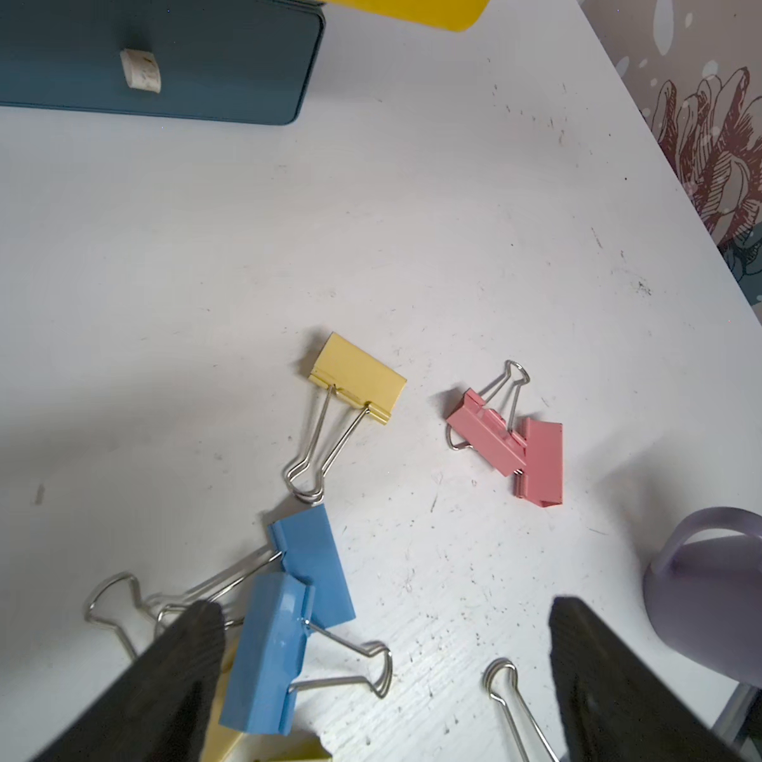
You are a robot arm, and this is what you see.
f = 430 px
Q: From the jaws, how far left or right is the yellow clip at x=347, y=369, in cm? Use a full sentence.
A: The side-to-side move that centers the gripper on the yellow clip at x=347, y=369 is 2.3 cm left.
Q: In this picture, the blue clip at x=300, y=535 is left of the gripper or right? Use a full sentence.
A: Relative to my fingers, the blue clip at x=300, y=535 is on my left.
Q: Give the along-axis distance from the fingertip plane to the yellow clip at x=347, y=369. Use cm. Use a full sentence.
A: For the fingertips to be even with the yellow clip at x=347, y=369, the arm must advance 15.2 cm.
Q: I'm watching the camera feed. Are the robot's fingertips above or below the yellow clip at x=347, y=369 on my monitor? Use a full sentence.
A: In the camera image, the robot's fingertips are below the yellow clip at x=347, y=369.
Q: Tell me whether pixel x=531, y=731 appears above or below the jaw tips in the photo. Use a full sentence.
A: Pixel x=531, y=731 appears below the jaw tips in the photo.
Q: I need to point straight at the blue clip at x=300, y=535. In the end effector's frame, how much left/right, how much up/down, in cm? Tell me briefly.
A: You'd move 4.2 cm left and 6.9 cm down.
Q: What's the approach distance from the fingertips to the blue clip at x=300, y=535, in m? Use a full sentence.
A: Measured along the approach axis, the fingertips are short of the blue clip at x=300, y=535 by 0.087 m.
